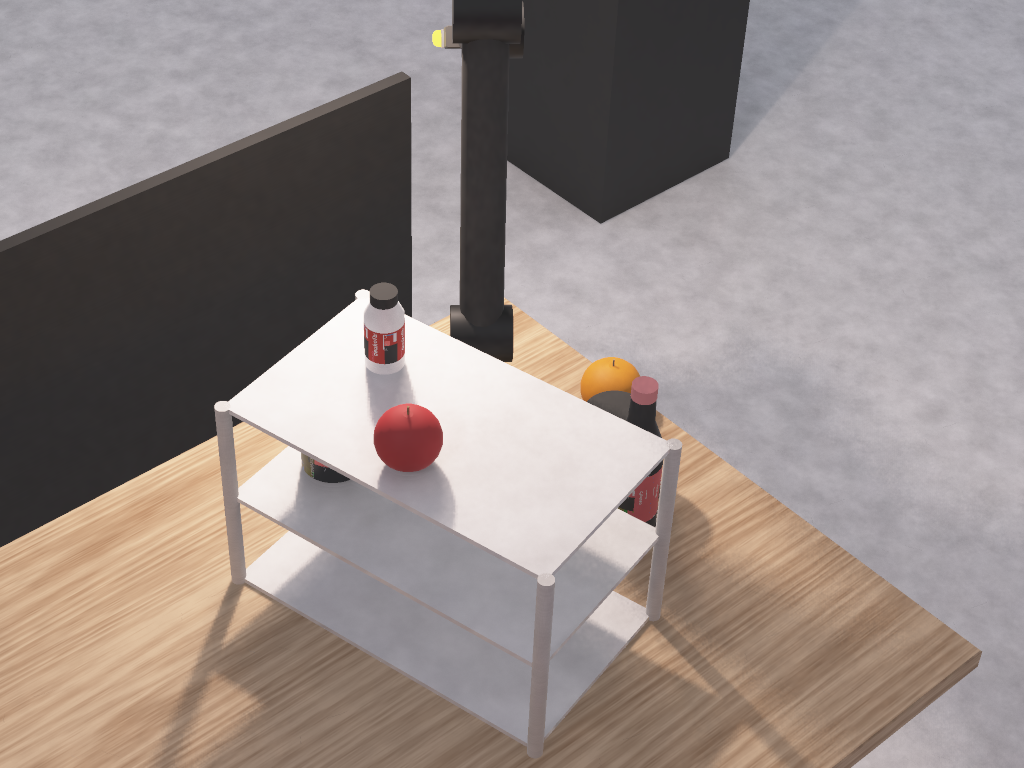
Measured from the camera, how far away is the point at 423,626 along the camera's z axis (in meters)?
2.064

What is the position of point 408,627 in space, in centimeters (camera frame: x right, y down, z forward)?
(-11.7, 27.4, 206.3)

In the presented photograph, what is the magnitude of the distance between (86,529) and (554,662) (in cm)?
58.4

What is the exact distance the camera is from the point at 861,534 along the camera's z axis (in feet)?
10.053

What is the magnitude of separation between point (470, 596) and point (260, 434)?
1.614ft

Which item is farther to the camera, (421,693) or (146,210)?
(146,210)

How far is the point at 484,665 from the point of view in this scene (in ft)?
6.643

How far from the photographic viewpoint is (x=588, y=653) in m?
2.043

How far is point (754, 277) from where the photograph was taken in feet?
11.751

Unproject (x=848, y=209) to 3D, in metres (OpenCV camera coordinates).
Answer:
(0.692, -0.359, 3.763)

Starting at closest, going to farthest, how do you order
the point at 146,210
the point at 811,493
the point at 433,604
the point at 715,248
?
1. the point at 433,604
2. the point at 146,210
3. the point at 811,493
4. the point at 715,248

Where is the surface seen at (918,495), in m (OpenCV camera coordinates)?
(0.697, 0.191, 3.139)

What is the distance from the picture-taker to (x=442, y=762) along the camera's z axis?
6.339ft

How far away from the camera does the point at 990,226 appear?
147.04 inches

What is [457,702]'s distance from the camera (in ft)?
6.512

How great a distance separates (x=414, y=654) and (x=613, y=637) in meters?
0.225

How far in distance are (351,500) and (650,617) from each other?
36.7cm

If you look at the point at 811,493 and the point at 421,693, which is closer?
the point at 421,693

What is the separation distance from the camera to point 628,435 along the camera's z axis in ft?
6.320

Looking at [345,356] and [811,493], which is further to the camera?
[811,493]

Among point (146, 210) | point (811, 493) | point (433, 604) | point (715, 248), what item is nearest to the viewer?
point (433, 604)

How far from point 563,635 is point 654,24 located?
185.0cm

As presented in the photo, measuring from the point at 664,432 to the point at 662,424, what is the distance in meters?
0.015
